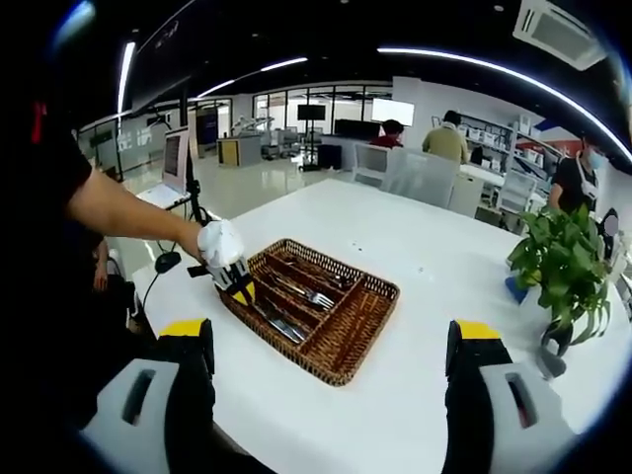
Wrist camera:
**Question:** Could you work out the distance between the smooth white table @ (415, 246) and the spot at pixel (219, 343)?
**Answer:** I'd say 64.0 centimetres.

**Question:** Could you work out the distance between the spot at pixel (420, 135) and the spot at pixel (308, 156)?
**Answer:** I'd say 306.0 centimetres.

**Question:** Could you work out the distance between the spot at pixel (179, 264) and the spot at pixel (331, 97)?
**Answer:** I'd say 627.6 centimetres.

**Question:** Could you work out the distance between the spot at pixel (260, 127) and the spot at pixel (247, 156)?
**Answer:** I'd say 131.2 centimetres.

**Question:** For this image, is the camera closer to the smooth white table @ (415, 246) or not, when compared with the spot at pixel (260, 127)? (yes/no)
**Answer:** yes

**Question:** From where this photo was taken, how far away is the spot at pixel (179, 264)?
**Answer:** It's about 52.1 centimetres away.

